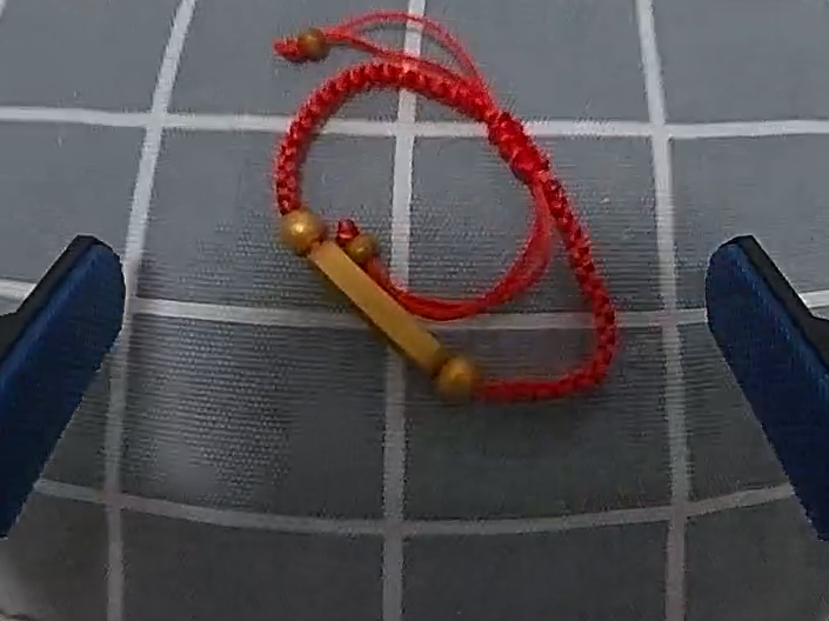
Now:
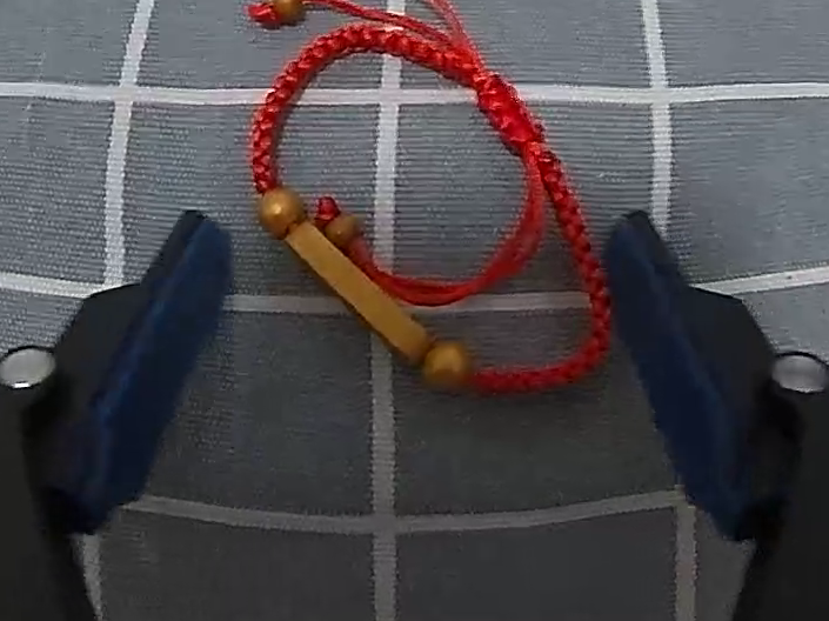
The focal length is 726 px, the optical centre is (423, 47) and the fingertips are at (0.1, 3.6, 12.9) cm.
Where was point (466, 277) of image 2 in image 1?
[477, 296]
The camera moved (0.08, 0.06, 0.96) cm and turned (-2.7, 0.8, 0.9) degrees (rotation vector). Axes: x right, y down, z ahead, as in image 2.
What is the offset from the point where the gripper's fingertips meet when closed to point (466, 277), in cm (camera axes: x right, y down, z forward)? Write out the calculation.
Same point in image 1: (477, 296)
Lens distortion: too large to triangulate
Depth: about 11.2 cm
Right of the camera: about 0.7 cm
Down from the camera: about 3.7 cm
Offset = (right, down, depth) - fingertips = (0.7, 3.7, 11.2) - (0.1, 3.6, 12.9) = (0.6, 0.1, -1.7) cm
Between the fingers? yes
